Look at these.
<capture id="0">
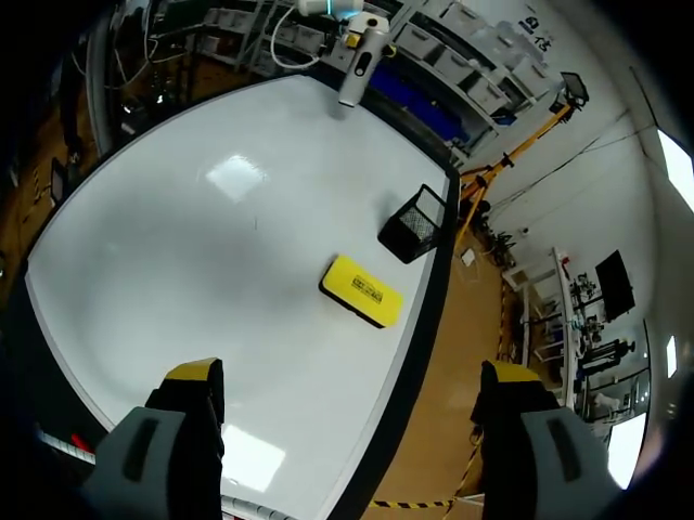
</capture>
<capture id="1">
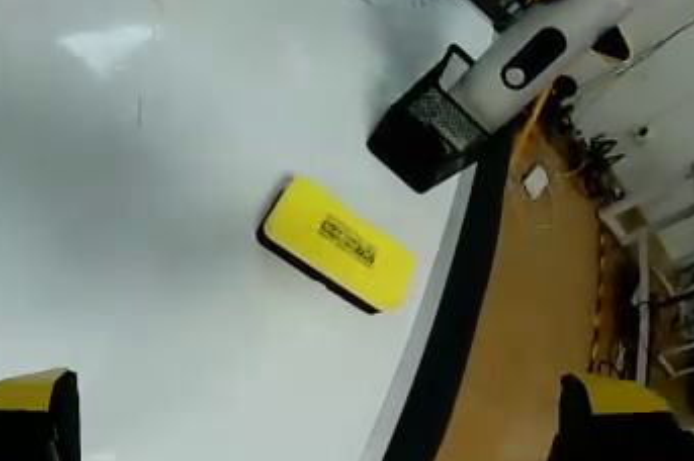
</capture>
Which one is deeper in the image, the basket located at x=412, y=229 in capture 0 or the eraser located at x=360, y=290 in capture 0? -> The basket.
